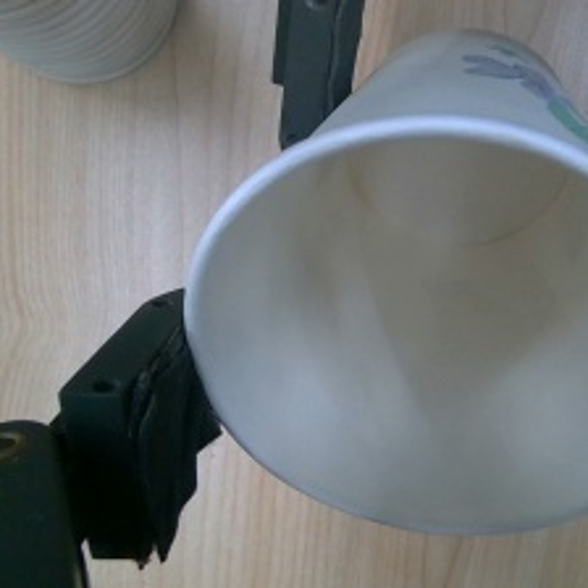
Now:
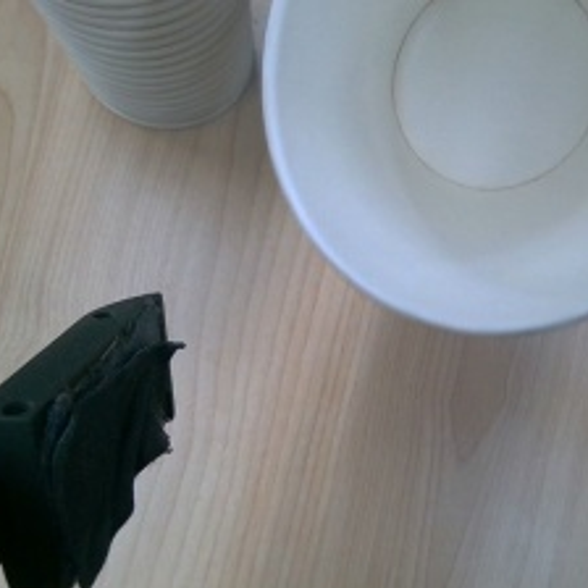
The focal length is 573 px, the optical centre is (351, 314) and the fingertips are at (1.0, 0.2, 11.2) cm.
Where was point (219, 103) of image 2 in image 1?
[150, 42]
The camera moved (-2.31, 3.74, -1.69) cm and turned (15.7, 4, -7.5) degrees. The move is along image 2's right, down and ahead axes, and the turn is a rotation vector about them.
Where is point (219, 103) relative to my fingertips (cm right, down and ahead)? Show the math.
Same point in image 1: (150, 42)
Lens distortion: small
Corrected for the turn = (150, 42) rotated by (-15.7, -4, 7.5) degrees = (150, 188)
Disparity in y = 188 - 103 = 85 px
Pixels from centre = 188 - 314 = -126 px
Depth = (focal length * move down - pixels from centre * move ahead) / disparity = (573 * 3.74 - (-126) * (-1.69)) / 85 = (2143.02 - 212.94) / 85 = 1930.08 / 85 = 22.7 cm
Right of the camera = (x - centre x) * depth / focal length = (219 - 351) * 22.7 / 573 = -5.2 cm
Down from the camera = (y - centre y) * depth / focal length = (103 - 314) * 22.7 / 573 = -8.4 cm
From the fingertips = (right, down, depth) - fingertips = (-5.2, -8.4, 22.7) - (1.0, 0.2, 11.2) = (-6.2, -8.6, 11.5) cm
Would the fingertips close on that exact spot? no
